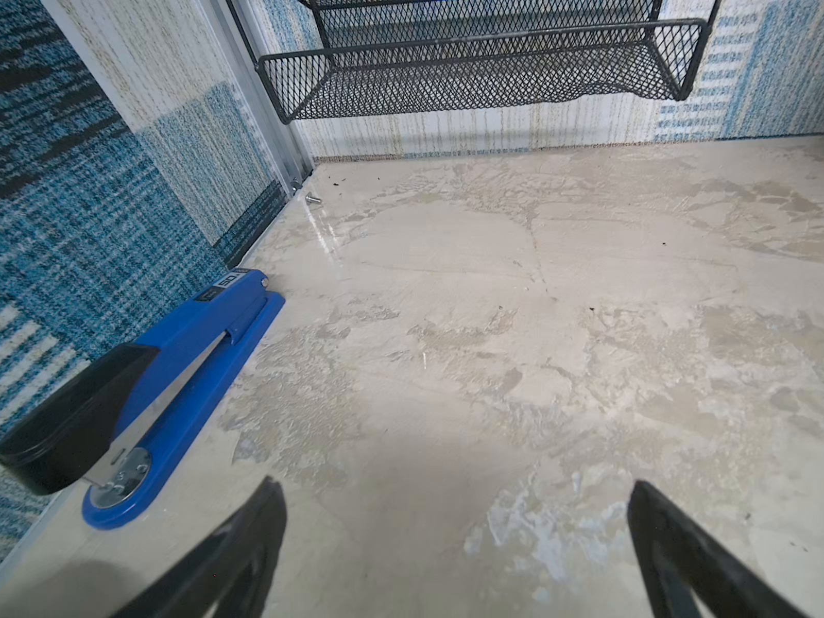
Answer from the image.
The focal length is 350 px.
- How far are the pincers' tips from the blue stapler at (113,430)? (Unit: mm) No need to be exact. Return JSON.
- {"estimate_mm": 179}
